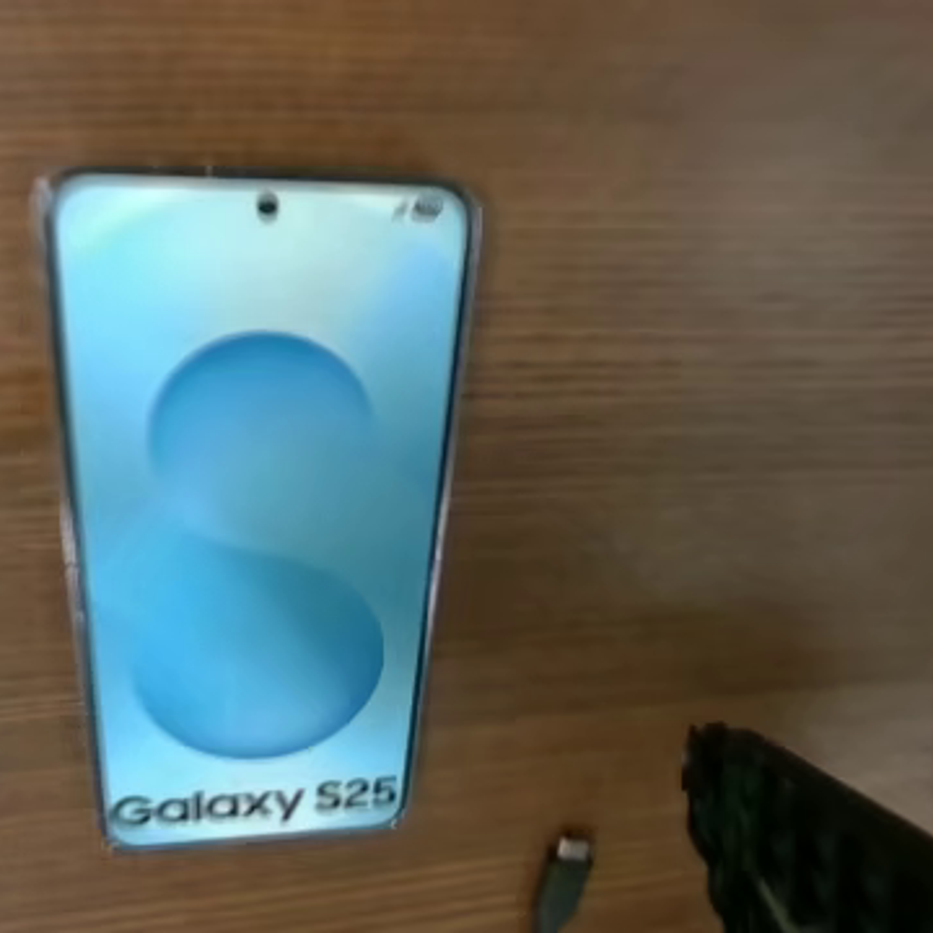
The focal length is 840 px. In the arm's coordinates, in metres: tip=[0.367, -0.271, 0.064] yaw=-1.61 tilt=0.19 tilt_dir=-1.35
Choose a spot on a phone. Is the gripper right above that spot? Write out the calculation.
Phone: pixel (260, 296)
Where the gripper would land: (280, 511)
Offset right in the picture ~ -0.004 m
Offset up in the picture ~ 0.040 m
Picture right, in the arm's axes = (cos(yaw), sin(yaw)) = (cos(-1.61), sin(-1.61)) = (-0.039, -0.999)
Picture up, in the arm's axes = (-sin(yaw), cos(yaw)) = (0.999, -0.039)
Move = offset right * picture right + offset up * picture up = -0.004 * (-0.039, -0.999) + 0.040 * (0.999, -0.039) = (0.040, 0.002) m
New position = tip + move = (0.367, -0.271) + (0.040, 0.002) = (0.407, -0.269) m
Distance to move = sqrt(0.040**2 + 0.002**2) = 0.040 m
Lined up (within 0.02 m)? 0.040 >= 0.02, so no
